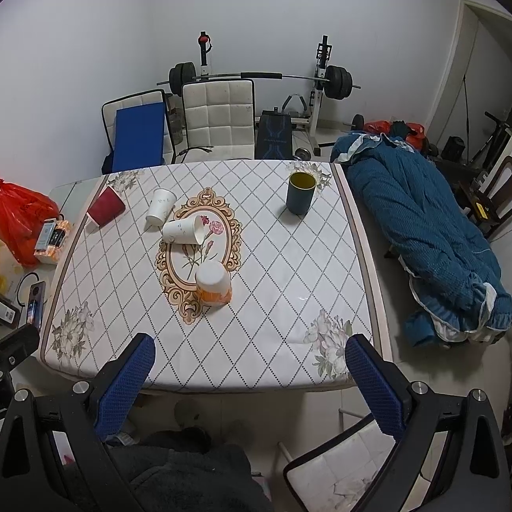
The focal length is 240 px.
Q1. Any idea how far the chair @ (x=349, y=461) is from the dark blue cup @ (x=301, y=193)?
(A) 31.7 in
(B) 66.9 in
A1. A

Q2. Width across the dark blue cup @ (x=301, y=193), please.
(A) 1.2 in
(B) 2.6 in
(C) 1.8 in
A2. B

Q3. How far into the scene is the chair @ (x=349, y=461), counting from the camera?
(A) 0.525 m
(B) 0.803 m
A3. A

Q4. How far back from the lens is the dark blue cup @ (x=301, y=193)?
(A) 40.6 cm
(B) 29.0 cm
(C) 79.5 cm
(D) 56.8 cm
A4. D

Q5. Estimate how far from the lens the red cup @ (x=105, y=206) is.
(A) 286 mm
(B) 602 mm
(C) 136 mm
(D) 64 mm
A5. B

